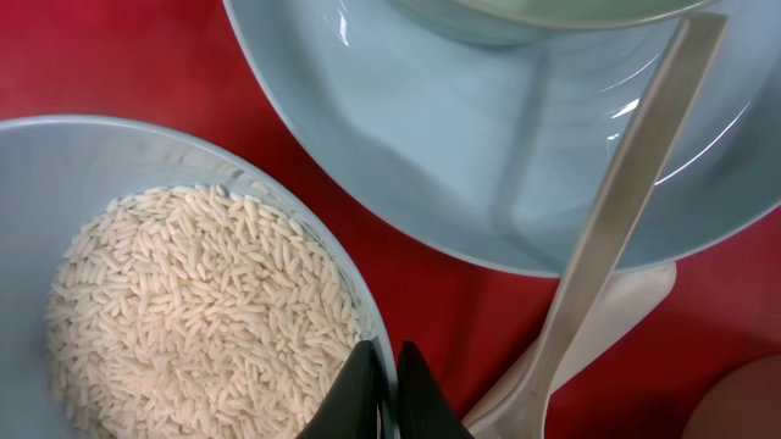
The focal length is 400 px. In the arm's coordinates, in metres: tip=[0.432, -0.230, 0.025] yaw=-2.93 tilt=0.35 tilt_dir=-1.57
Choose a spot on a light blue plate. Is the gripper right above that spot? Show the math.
Light blue plate: at (461, 133)
Going straight down, the gripper lands at: (381, 319)
Offset right in the picture ≈ 0.022 m
Offset up in the picture ≈ 0.057 m
Picture right, in the arm's axes = (cos(yaw), sin(yaw)) = (cos(-2.93), sin(-2.93)) = (-0.978, -0.210)
Picture up, in the arm's axes = (-sin(yaw), cos(yaw)) = (0.210, -0.978)
Move = offset right × picture right + offset up × picture up = 0.022 × (-0.978, -0.210) + 0.057 × (0.210, -0.978) = (-0.010, -0.060) m
New position = tip + move = (0.432, -0.230) + (-0.010, -0.060) = (0.422, -0.290) m
Length of the move = √((-0.010)² + (-0.060)²) = 0.061 m
Lined up (within 0.02 m)? 0.061 ≥ 0.02, so no
